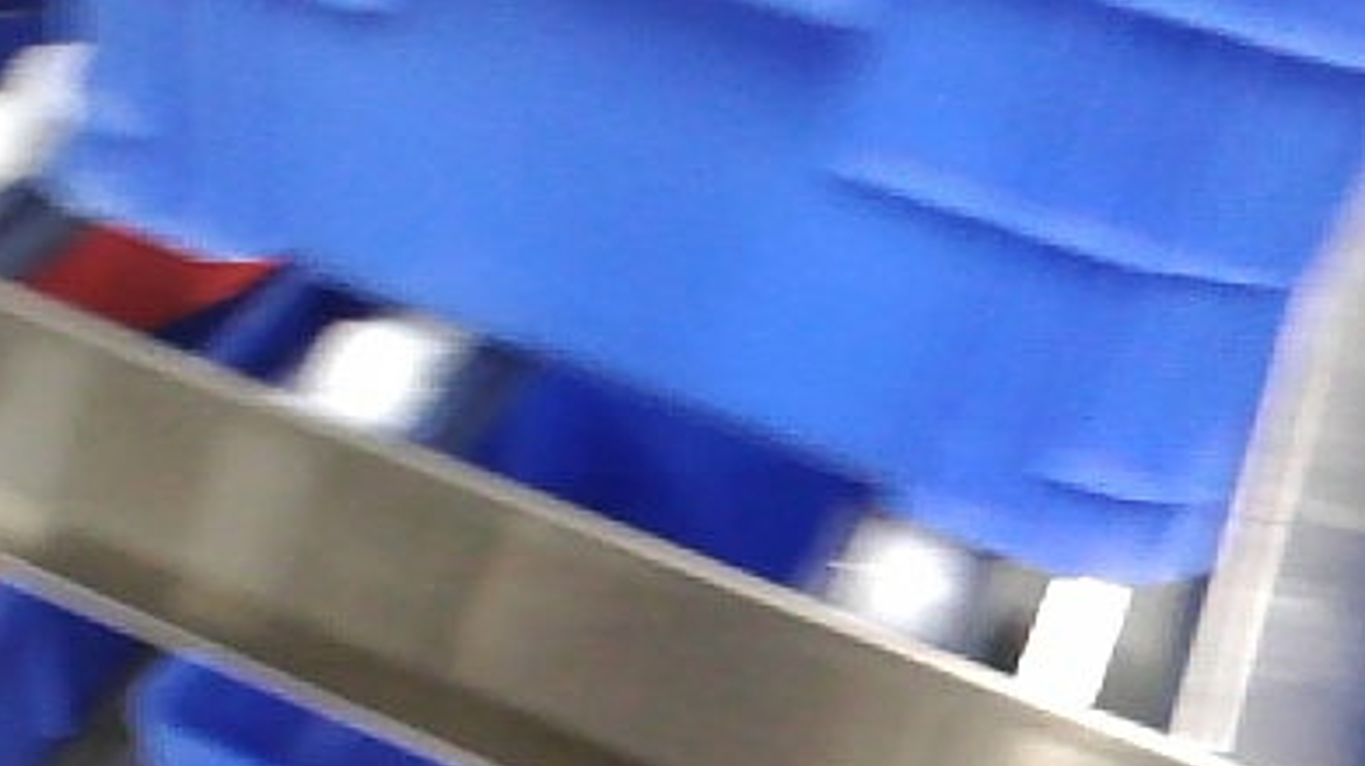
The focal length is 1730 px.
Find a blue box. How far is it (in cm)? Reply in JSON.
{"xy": [929, 152], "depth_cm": 36.7}
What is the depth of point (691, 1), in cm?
36.5
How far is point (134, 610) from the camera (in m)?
0.466
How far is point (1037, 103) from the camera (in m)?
0.351
